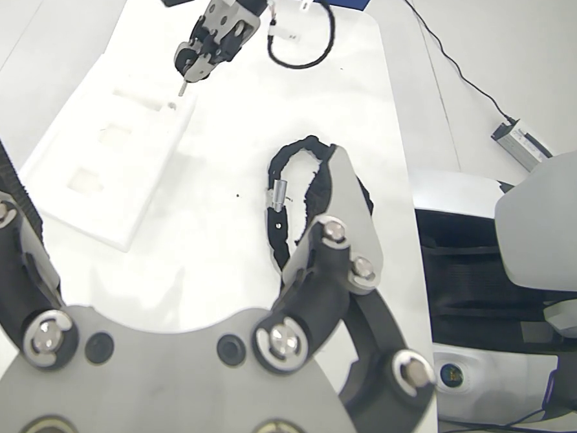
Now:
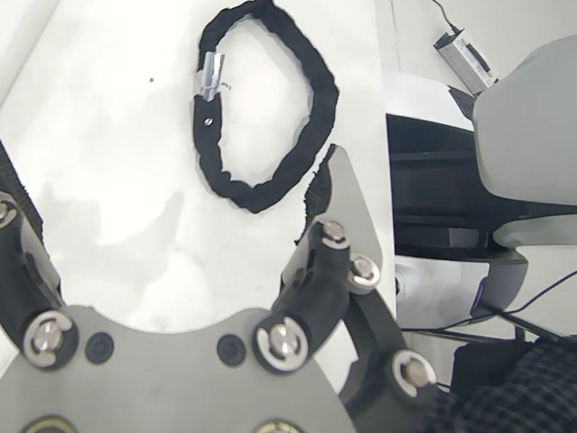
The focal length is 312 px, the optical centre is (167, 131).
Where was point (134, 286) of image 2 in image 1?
hidden
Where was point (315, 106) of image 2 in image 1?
hidden
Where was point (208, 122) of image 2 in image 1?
[278, 226]
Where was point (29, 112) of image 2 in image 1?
[163, 216]
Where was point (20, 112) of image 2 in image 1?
[157, 216]
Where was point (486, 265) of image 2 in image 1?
[554, 358]
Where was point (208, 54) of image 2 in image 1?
[276, 181]
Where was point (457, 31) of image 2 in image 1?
[512, 121]
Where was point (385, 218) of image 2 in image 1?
[420, 301]
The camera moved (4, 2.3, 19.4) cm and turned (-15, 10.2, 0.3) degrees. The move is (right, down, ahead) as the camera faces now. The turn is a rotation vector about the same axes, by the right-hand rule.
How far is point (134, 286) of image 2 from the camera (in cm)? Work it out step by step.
Same point in image 1: hidden, so can't triangulate
Estimated depth ≈ 27.2 cm
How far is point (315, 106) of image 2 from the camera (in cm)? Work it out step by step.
Same point in image 1: hidden, so can't triangulate
Estimated depth ≈ 34.5 cm
